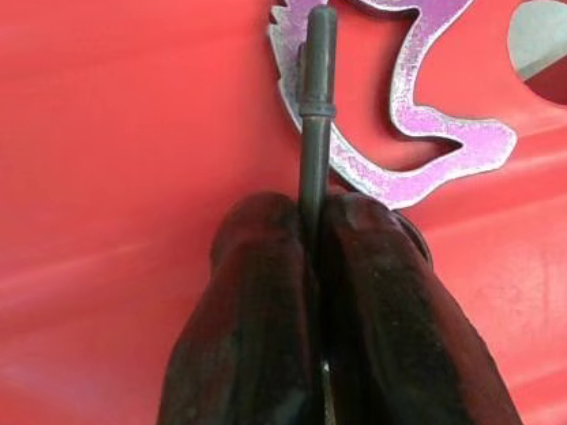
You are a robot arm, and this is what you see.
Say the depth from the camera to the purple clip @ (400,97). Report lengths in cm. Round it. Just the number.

11

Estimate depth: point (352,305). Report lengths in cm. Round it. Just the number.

7

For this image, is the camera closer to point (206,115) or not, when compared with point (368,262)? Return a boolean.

False

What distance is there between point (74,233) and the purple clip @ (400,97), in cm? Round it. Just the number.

7

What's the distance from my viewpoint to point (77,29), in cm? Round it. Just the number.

11

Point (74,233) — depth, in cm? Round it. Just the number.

11

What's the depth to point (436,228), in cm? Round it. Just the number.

11

